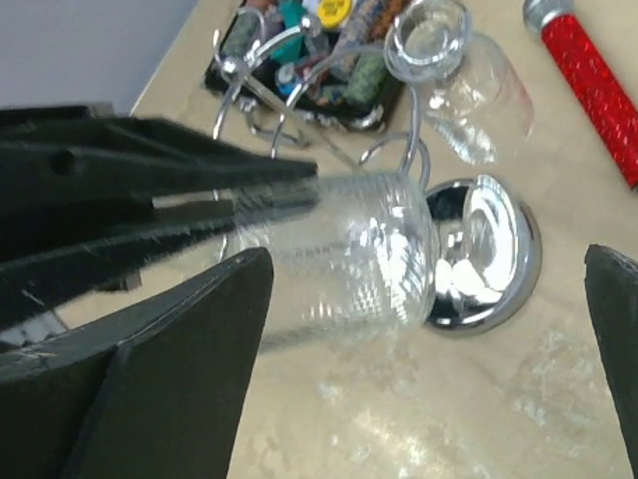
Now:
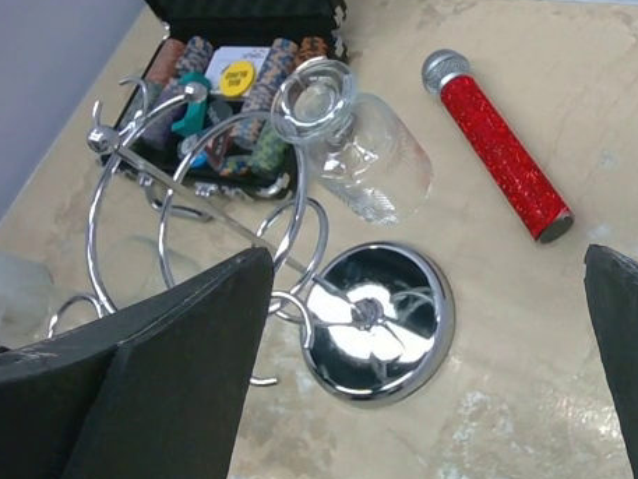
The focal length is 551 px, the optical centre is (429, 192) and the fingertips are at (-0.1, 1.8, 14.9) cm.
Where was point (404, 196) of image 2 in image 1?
[505, 137]
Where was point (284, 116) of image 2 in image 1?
[397, 53]
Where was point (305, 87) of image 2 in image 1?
[417, 23]
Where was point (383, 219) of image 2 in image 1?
[482, 159]
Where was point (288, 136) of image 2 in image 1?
[400, 73]
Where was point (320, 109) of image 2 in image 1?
[433, 47]
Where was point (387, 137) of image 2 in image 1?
[493, 77]
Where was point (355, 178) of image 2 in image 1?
[461, 117]
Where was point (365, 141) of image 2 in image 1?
[472, 81]
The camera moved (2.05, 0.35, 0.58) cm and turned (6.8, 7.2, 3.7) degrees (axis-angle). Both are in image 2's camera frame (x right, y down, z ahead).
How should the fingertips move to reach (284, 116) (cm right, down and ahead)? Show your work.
Same point in image 1: (397, 53)
Lens distortion: small
Corrected for the turn = (397, 53) rotated by (-6.8, -7.2, -3.7) degrees = (321, 124)
Disparity in x = 321 - 284 = 37 px
Pixels from centre = 321 - 429 = -108 px
Depth = (focal length · move right - pixels from centre · move ahead) / disparity = (551 · 2.05 - (-108) · 0.58) / 37 = (1129.55 - (-62.64)) / 37 = 1192.19 / 37 = 32.2 cm
Right of the camera = (x - centre x) · depth / focal length = (284 - 429) · 32.2 / 551 = -8.5 cm
Down from the camera = (y - centre y) · depth / focal length = (116 - 192) · 32.2 / 551 = -4.4 cm
From the fingertips = (right, down, depth) - fingertips = (-8.5, -4.4, 32.2) - (-0.1, 1.8, 14.9) = (-8.4, -6.2, 17.3) cm
Between the fingers? no
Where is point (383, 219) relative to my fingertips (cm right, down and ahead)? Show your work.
Same point in image 1: (482, 159)
Lens distortion: small
Corrected for the turn = (482, 159) rotated by (-6.8, -7.2, -3.7) degrees = (412, 223)
Disparity in x = 412 - 383 = 29 px
Pixels from centre = 412 - 429 = -17 px
Depth = (focal length · move right - pixels from centre · move ahead) / disparity = (551 · 2.05 - (-17) · 0.58) / 29 = (1129.55 - (-9.86)) / 29 = 1139.41 / 29 = 39.3 cm
Right of the camera = (x - centre x) · depth / focal length = (383 - 429) · 39.3 / 551 = -3.3 cm
Down from the camera = (y - centre y) · depth / focal length = (219 - 192) · 39.3 / 551 = 1.9 cm
From the fingertips = (right, down, depth) - fingertips = (-3.3, 1.9, 39.3) - (-0.1, 1.8, 14.9) = (-3.2, 0.1, 24.4) cm
Between the fingers? no
